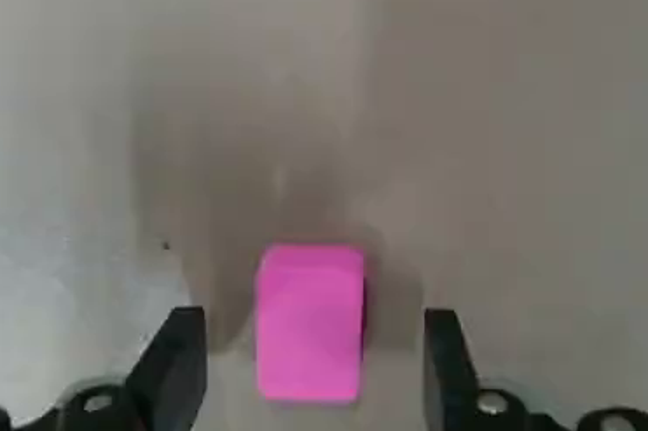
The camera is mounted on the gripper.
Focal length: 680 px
fingertips—the small pink rectangular block at (308, 285) distance? Answer: 18 millimetres.
